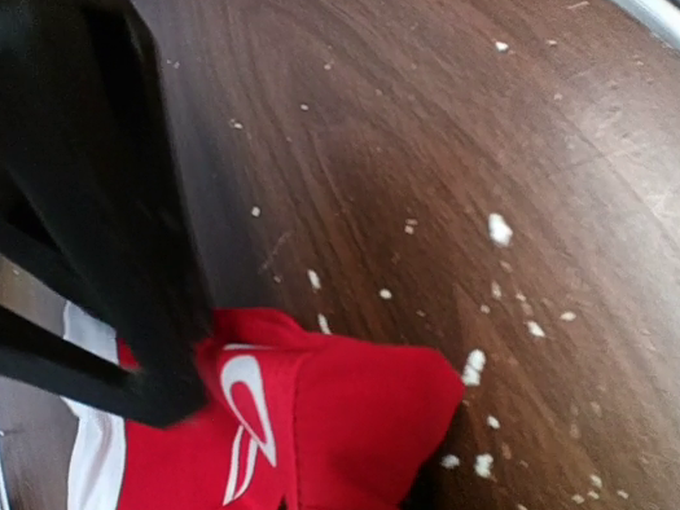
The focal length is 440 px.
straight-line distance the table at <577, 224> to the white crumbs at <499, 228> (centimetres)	2
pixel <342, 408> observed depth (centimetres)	7
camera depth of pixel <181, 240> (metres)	0.09
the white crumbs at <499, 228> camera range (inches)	4
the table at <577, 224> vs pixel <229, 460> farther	pixel <229, 460>
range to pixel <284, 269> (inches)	5
